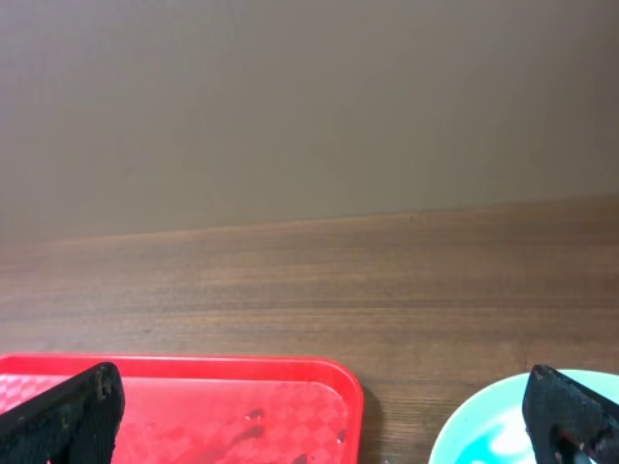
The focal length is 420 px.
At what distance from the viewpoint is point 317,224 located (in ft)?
2.062

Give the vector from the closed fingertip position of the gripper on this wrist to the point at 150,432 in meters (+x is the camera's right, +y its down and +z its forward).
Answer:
(-0.126, 0.121, 0.232)

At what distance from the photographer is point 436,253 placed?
0.497 m

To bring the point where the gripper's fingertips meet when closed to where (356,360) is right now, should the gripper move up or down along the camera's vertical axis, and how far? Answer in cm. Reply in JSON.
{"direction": "down", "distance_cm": 7.7}

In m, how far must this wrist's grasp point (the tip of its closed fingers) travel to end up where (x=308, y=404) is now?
0.249

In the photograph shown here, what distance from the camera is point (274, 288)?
19.37 inches

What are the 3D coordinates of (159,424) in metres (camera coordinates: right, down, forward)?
(-0.118, 0.152, 0.333)

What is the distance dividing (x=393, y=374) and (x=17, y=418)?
30.7 centimetres

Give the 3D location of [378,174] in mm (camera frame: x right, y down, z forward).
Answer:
(99, -82, 594)

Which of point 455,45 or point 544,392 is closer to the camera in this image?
point 544,392

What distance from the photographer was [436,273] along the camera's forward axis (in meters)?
0.457

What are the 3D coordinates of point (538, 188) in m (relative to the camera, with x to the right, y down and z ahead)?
(0.315, -0.059, 0.562)

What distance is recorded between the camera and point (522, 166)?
0.552m

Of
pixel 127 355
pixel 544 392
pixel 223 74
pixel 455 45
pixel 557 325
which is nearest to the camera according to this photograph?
pixel 544 392

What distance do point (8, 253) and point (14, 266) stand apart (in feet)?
0.271

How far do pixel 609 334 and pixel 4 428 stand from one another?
0.401 metres

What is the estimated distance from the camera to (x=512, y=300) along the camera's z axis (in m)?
0.394

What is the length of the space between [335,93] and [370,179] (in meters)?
0.130

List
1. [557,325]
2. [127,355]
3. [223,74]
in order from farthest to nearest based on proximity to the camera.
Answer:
[223,74]
[127,355]
[557,325]

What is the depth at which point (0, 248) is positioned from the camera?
0.787m

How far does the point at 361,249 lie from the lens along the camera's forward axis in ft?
1.769

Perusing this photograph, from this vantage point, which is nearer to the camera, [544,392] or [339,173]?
[544,392]

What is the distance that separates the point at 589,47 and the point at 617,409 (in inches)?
21.65

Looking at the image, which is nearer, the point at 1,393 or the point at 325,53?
the point at 1,393

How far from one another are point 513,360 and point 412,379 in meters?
0.083

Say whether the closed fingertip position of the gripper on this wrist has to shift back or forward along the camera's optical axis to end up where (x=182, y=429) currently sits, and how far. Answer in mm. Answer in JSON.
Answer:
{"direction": "forward", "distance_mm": 229}

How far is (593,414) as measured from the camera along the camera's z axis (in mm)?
70
